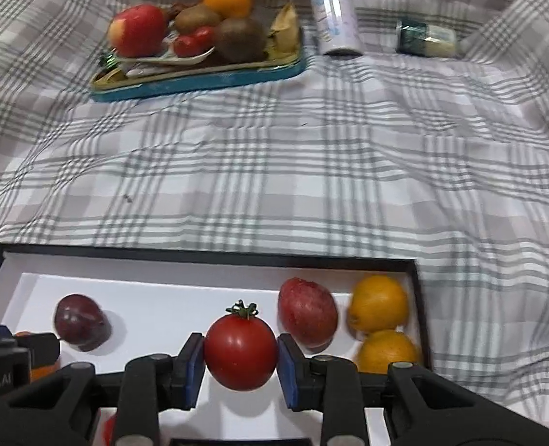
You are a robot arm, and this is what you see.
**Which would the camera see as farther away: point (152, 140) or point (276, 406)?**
Point (152, 140)

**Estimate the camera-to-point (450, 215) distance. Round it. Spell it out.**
Twenty-seven centimetres

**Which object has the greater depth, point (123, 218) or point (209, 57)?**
Point (209, 57)

